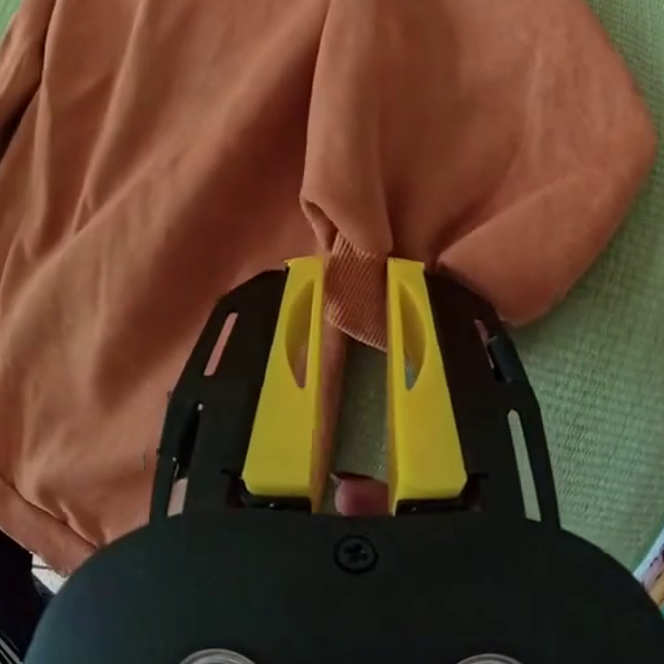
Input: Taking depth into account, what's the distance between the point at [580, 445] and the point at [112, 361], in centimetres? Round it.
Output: 35 cm
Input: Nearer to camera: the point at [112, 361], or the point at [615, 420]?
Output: the point at [615, 420]
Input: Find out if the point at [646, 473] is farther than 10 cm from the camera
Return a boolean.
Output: true
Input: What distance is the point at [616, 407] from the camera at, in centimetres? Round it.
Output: 19 cm
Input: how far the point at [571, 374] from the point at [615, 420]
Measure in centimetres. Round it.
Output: 5 cm
